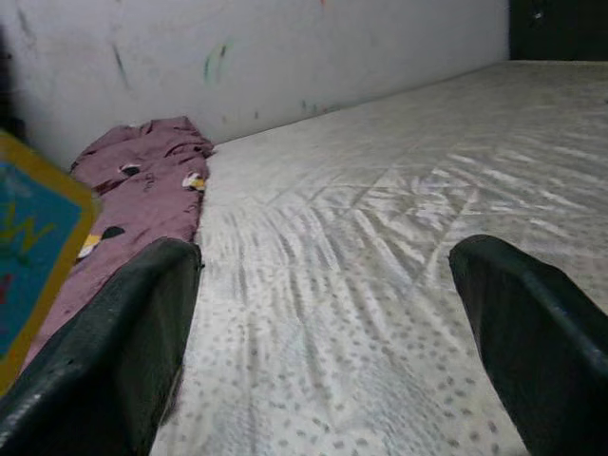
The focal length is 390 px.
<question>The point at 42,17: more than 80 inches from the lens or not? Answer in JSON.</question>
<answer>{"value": false}</answer>
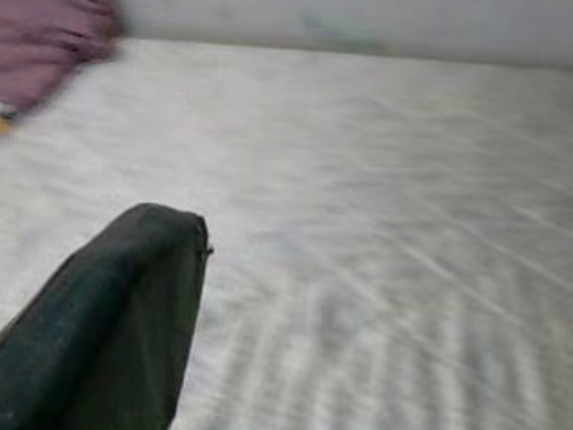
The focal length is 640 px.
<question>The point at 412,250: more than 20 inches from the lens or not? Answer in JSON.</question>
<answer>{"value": true}</answer>
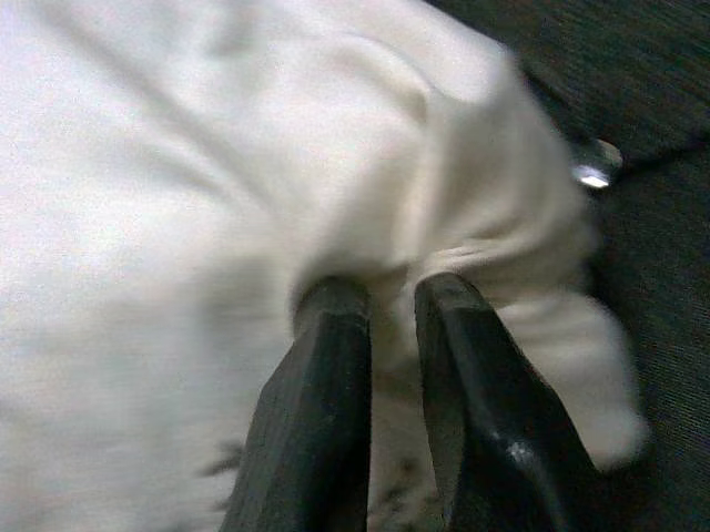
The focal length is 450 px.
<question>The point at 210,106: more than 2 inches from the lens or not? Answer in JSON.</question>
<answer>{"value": true}</answer>
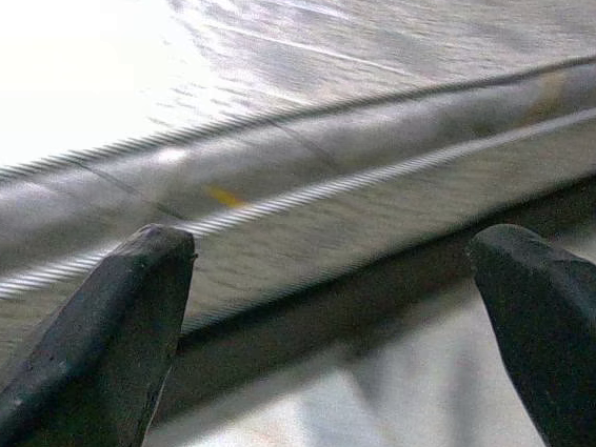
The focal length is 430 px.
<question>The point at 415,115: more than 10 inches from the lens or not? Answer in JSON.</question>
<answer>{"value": true}</answer>
